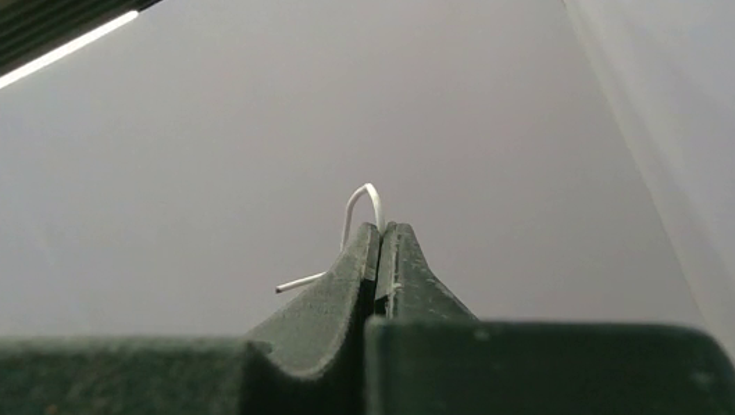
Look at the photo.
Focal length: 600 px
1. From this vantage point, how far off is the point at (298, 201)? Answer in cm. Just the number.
85.7
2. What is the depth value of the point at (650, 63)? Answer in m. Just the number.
0.580
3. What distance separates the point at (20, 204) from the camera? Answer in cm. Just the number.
91.3
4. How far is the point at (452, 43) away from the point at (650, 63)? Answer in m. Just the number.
0.281
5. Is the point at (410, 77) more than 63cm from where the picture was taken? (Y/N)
Y
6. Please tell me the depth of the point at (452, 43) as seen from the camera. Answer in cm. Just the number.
78.8
